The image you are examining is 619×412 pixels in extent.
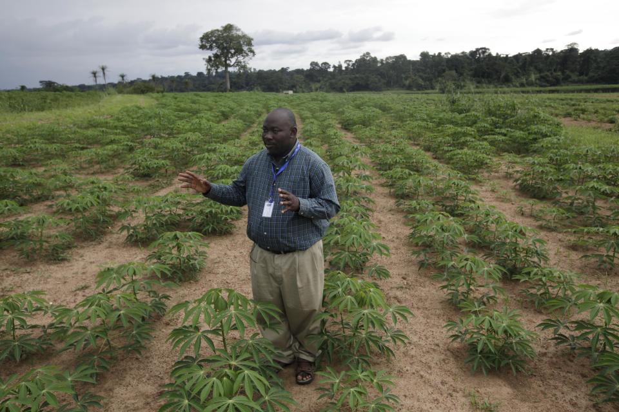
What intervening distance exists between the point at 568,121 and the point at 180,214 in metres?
16.5

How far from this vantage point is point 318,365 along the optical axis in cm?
239

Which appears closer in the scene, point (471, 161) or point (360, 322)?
point (360, 322)

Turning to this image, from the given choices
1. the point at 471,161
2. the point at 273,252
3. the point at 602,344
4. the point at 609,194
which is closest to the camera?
the point at 273,252

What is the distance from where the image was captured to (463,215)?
5094 millimetres

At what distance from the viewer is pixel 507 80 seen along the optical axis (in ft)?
113

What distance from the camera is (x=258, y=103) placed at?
20.9 m

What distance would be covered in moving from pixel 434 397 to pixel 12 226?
4381 millimetres

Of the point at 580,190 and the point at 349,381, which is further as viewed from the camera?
the point at 580,190

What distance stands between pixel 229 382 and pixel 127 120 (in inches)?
423

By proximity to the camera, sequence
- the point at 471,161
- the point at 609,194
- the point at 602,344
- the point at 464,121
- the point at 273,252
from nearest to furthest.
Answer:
the point at 273,252, the point at 602,344, the point at 609,194, the point at 471,161, the point at 464,121

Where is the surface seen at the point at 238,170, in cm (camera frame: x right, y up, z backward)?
(-113, 57, -567)

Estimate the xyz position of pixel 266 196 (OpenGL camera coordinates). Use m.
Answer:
(-0.25, 0.05, -2.05)

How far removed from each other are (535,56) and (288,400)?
5203cm

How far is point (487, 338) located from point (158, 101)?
76.9 ft

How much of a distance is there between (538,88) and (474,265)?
36209 mm

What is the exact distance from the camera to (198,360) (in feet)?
6.12

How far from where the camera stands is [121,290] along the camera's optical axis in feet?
10.9

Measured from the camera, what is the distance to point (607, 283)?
352cm

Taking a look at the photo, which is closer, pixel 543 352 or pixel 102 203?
pixel 543 352

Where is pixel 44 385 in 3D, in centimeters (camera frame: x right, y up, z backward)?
(-133, -91, -180)

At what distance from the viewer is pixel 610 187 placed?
181 inches

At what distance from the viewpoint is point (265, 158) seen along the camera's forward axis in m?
2.13
